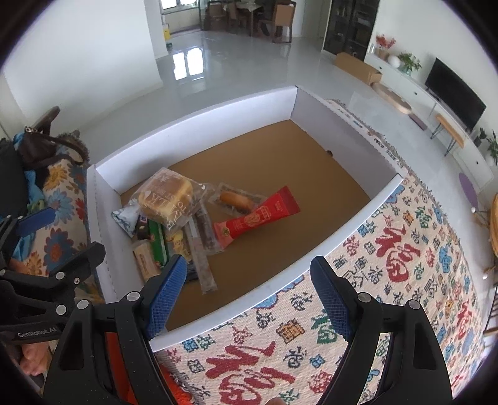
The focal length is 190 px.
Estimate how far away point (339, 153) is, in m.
0.367
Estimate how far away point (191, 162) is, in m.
0.375
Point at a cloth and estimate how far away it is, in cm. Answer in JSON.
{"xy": [405, 249], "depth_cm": 29.5}
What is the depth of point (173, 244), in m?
0.278
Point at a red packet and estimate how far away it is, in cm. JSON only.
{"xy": [258, 218], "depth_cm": 27.3}
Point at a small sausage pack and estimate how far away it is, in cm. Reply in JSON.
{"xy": [237, 199], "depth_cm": 31.1}
